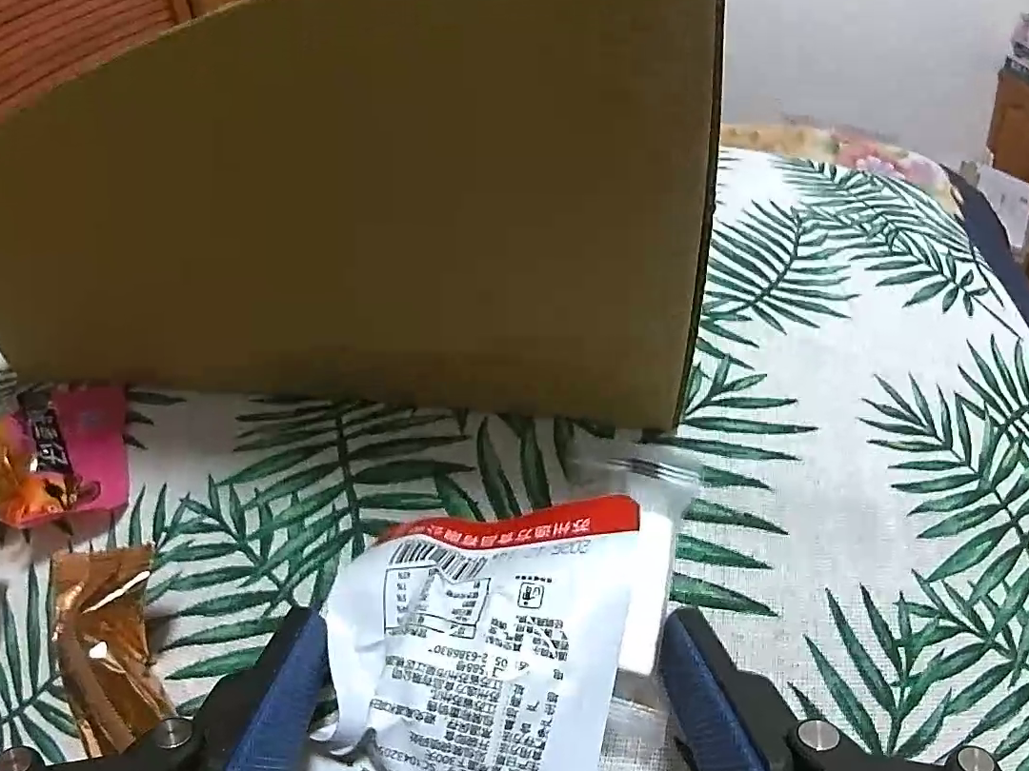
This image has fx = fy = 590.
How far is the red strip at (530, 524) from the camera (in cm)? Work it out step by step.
True span ≈ 4.5 cm
Edges: (432, 537), (639, 511)
Span in pixels = √((639 - 432)² + (537 - 511)²) = 209 px
Depth = focal length × true span / span in pixels = 590 × 4.5 / 209 = 12.7 cm
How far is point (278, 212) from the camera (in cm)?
12.6
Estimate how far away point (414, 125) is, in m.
0.102
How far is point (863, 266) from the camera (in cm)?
20.7
